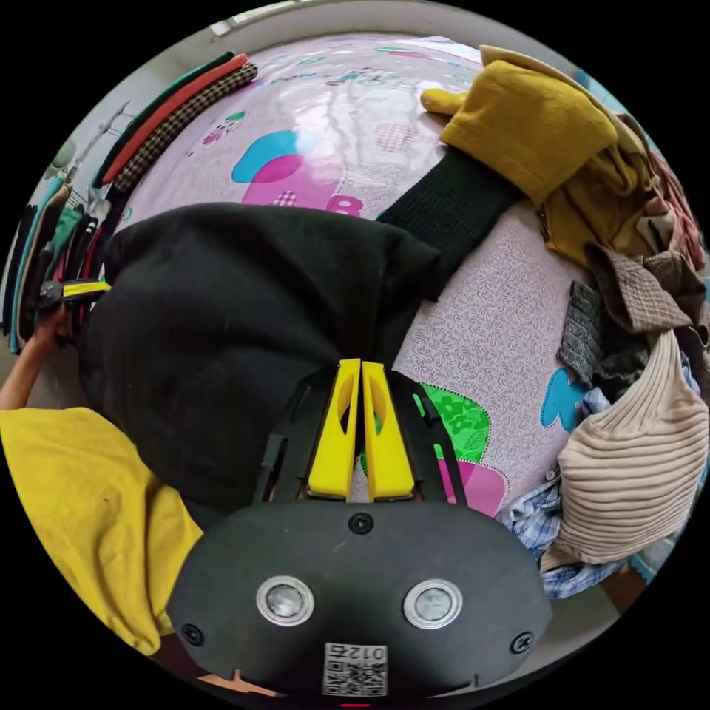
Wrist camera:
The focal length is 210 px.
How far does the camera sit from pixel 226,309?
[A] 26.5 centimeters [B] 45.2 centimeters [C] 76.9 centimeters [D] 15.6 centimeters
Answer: [D]
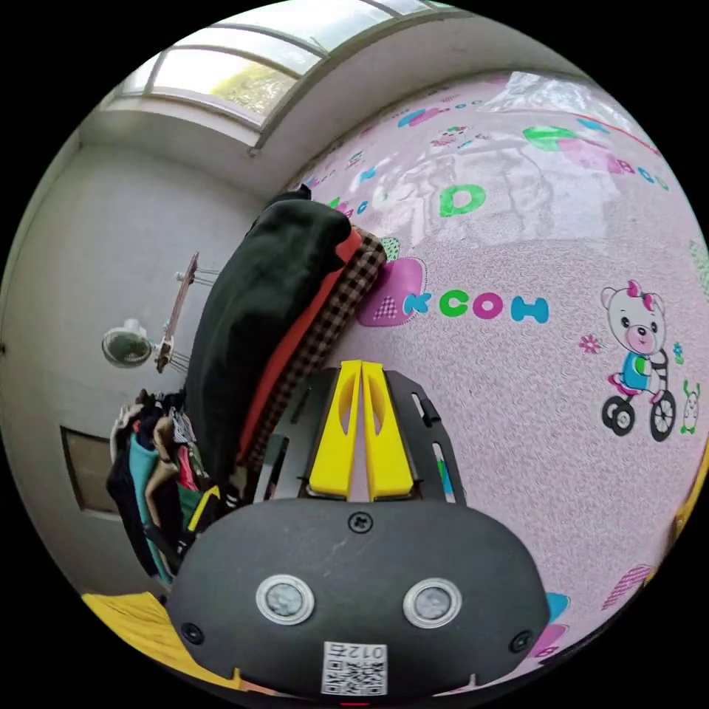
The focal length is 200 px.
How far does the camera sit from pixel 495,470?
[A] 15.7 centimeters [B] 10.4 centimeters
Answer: [A]
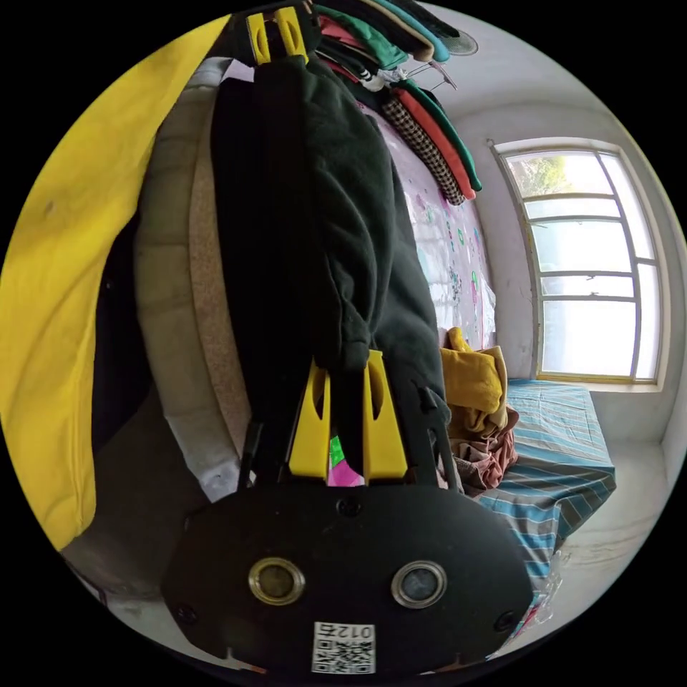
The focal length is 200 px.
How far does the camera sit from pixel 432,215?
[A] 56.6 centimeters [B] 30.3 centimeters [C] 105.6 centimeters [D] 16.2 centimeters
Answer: [A]
